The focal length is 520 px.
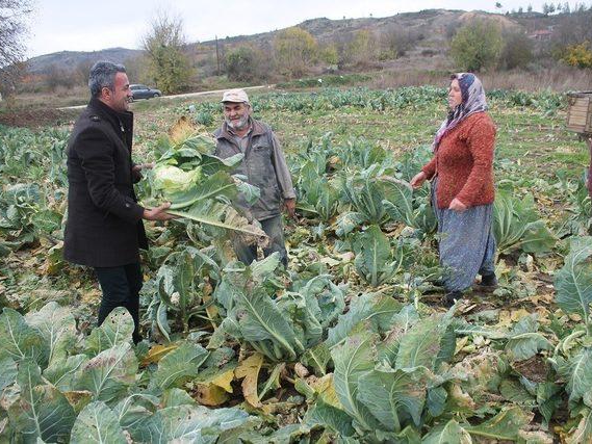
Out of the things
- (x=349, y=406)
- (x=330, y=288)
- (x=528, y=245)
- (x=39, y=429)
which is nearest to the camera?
(x=39, y=429)

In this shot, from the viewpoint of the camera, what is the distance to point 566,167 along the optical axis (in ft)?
26.9

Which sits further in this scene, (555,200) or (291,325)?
(555,200)

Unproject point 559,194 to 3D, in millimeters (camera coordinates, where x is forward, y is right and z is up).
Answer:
(6502, 3337, 343)

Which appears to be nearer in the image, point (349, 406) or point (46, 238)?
point (349, 406)

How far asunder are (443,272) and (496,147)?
22.7 feet

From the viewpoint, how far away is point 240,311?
9.24ft

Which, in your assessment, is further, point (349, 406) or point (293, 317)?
point (293, 317)

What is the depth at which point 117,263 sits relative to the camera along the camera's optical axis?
308cm

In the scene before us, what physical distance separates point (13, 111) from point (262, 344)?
3001 centimetres

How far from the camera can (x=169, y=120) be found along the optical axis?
21.3 meters

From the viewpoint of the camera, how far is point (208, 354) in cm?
286

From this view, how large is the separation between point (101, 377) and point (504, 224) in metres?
3.67

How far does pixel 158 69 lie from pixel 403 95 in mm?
27824

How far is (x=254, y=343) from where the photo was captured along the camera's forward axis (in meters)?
2.88

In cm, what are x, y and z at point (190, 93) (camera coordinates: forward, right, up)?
(4260, -866, 1063)

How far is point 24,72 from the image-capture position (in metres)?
26.7

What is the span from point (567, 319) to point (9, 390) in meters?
3.25

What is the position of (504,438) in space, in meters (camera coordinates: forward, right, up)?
(2.15, 0.87, -0.90)

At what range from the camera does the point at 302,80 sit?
38685mm

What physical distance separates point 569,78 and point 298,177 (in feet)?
70.7

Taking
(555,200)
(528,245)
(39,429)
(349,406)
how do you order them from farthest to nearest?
1. (555,200)
2. (528,245)
3. (349,406)
4. (39,429)

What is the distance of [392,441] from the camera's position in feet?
6.80
